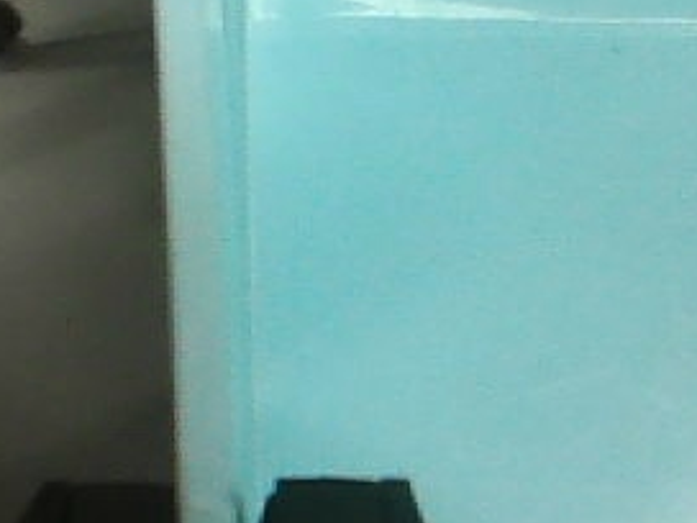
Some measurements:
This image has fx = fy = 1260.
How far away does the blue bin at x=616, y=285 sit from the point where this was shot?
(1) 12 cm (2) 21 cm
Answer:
2
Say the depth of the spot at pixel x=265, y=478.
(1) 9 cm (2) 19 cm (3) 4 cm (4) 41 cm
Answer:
2
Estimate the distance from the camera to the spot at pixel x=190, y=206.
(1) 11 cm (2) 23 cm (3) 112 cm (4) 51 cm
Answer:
1
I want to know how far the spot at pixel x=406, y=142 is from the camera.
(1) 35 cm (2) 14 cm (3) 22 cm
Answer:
3
